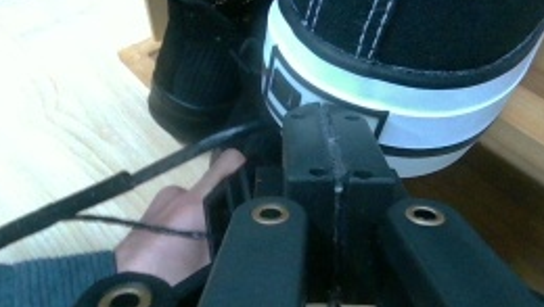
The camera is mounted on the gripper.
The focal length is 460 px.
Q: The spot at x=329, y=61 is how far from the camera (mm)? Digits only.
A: 126
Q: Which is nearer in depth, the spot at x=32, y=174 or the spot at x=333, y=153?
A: spot at x=333, y=153
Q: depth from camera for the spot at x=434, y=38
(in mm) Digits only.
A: 128
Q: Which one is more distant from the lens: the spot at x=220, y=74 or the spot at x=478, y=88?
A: spot at x=220, y=74
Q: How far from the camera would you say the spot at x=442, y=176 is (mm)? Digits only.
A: 359
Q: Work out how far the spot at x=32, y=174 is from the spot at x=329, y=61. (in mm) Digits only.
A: 307
